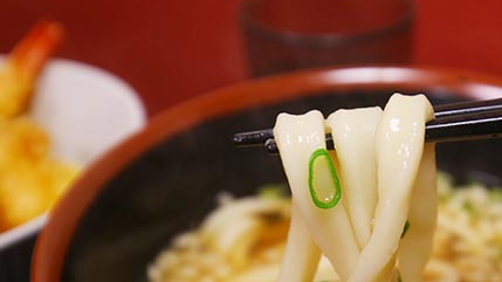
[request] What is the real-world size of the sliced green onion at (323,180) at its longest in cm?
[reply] approx. 1.3 centimetres
